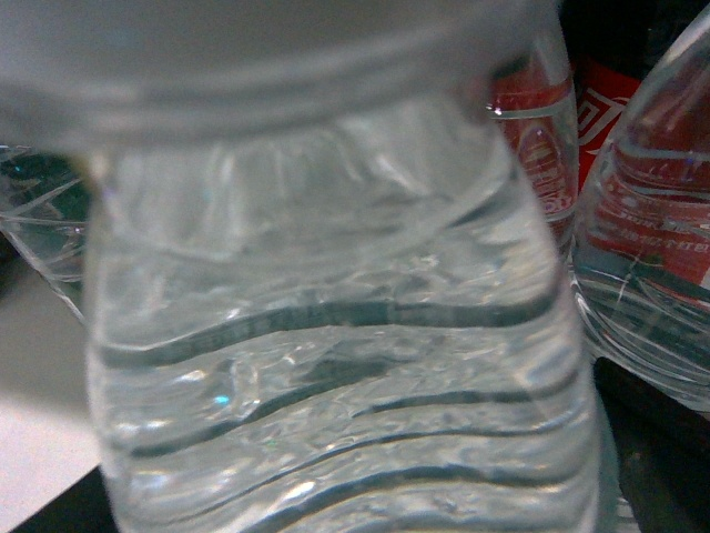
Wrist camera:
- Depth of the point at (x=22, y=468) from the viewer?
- 223 mm.
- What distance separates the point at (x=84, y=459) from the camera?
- 222 mm.
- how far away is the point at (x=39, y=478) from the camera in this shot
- 219 mm.
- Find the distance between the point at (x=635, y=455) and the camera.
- 82 mm.
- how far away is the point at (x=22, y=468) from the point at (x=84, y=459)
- 32 mm.
